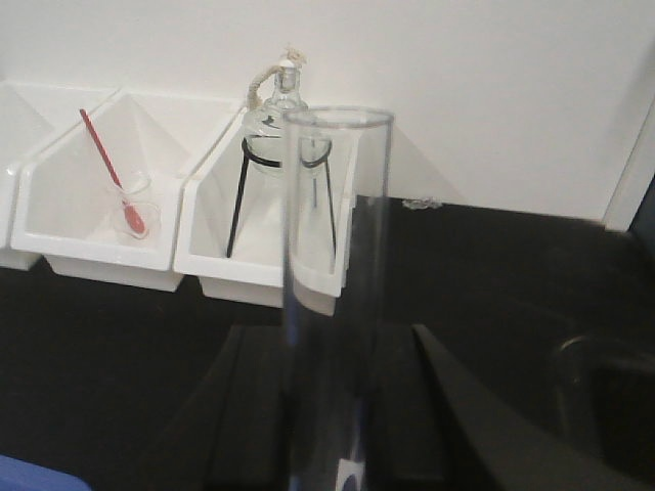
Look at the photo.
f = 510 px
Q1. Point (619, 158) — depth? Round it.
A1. It's roughly 55 centimetres from the lens.

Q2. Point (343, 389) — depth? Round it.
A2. It's roughly 9 centimetres from the lens.

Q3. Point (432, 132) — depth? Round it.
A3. It's roughly 58 centimetres from the lens.

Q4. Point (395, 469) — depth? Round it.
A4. It's roughly 7 centimetres from the lens.

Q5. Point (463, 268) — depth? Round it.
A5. It's roughly 54 centimetres from the lens.

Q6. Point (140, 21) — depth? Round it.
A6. It's roughly 56 centimetres from the lens.

